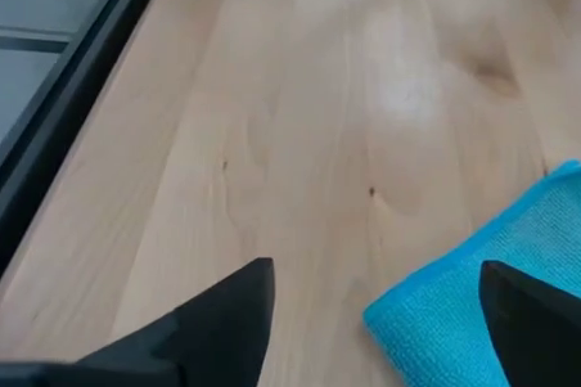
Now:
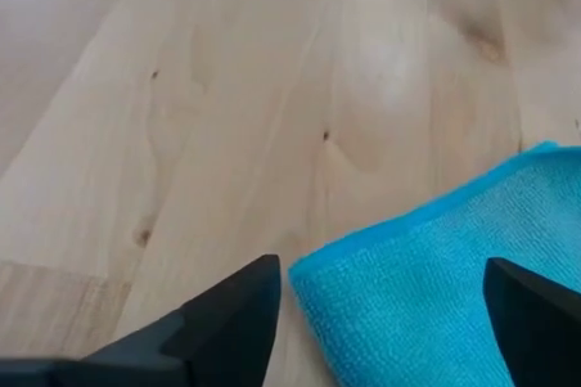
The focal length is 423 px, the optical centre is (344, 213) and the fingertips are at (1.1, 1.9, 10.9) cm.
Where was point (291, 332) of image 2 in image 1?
[373, 364]
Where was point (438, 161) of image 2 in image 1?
[472, 197]
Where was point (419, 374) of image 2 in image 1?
[486, 386]
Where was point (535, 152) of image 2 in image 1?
[557, 175]
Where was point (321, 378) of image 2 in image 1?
out of view
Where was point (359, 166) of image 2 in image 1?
[404, 214]
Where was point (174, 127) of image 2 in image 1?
[247, 208]
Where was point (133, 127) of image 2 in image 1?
[217, 213]
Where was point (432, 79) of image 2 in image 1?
[454, 122]
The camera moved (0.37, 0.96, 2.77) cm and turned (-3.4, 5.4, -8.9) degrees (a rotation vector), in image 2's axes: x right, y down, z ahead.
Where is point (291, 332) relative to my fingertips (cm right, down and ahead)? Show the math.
Match in image 1: (373, 364)
Lens distortion: small
With the camera's turn undone = (373, 364) rotated by (3.4, -5.4, 8.9) degrees = (312, 336)
Parallax in x = 312 − 291 = 21 px
Pixels from centre = 312 − 344 = -32 px
Depth = (focal length × move right − pixels from centre × move ahead) ÷ parallax = (423 × 0.37 − (-32) × 2.77) ÷ 21 = (156.51 − (-88.64)) ÷ 21 = 245.15 ÷ 21 = 11.7 cm
Right of the camera = (x − centre x) × depth ÷ focal length = (291 − 344) × 11.7 ÷ 423 = -1.5 cm
Down from the camera = (y − centre y) × depth ÷ focal length = (332 − 213) × 11.7 ÷ 423 = 3.3 cm
From the fingertips = (right, down, depth) − fingertips = (-1.5, 3.3, 11.7) − (1.1, 1.9, 10.9) = (-2.6, 1.4, 0.8) cm
Between the fingers? maybe
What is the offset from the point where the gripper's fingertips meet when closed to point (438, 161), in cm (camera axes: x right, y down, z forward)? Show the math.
Match in image 1: (472, 197)
Lens distortion: small
With the camera's turn undone = (472, 197) rotated by (3.4, -5.4, 8.9) degrees = (433, 189)
Parallax in y = 189 − 161 = 28 px
Pixels from centre = 189 − 213 = -24 px
Depth = (focal length × move down − pixels from centre × move ahead) ÷ parallax = (423 × 0.96 − (-24) × 2.77) ÷ 28 = (406.08 − (-66.48)) ÷ 28 = 472.56 ÷ 28 = 16.9 cm
Right of the camera = (x − centre x) × depth ÷ focal length = (438 − 344) × 16.9 ÷ 423 = 3.8 cm
Down from the camera = (y − centre y) × depth ÷ focal length = (161 − 213) × 16.9 ÷ 423 = -2.1 cm
From the fingertips = (right, down, depth) − fingertips = (3.8, -2.1, 16.9) − (1.1, 1.9, 10.9) = (2.7, -4.0, 6.0) cm
Between the fingers? no
